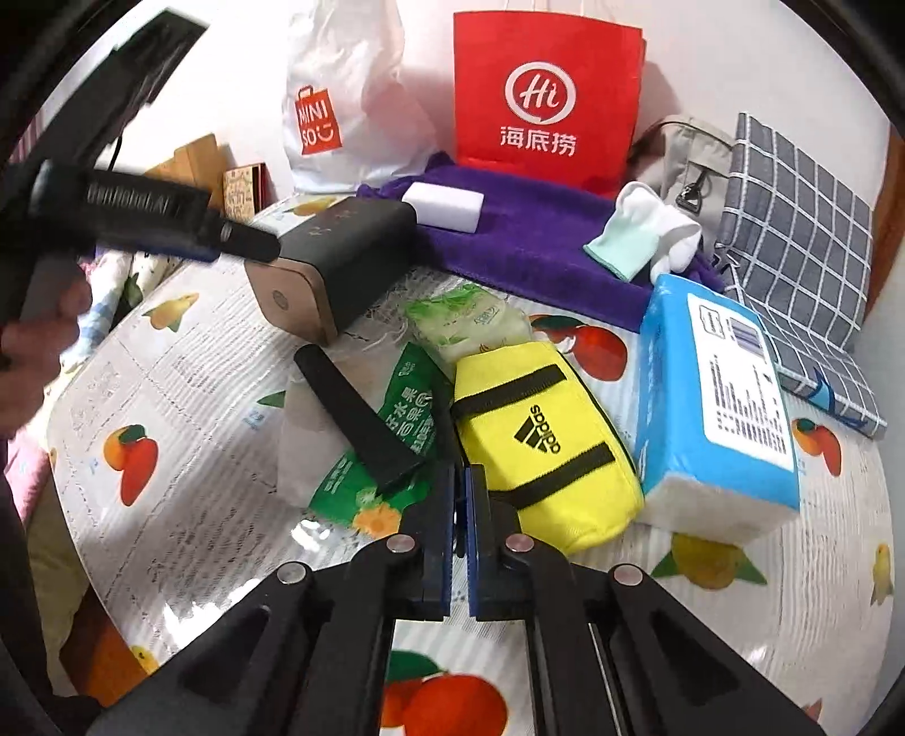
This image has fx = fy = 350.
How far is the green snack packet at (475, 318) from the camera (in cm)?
20.1
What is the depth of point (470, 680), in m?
0.11
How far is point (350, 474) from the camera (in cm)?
15.5
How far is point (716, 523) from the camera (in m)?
0.12
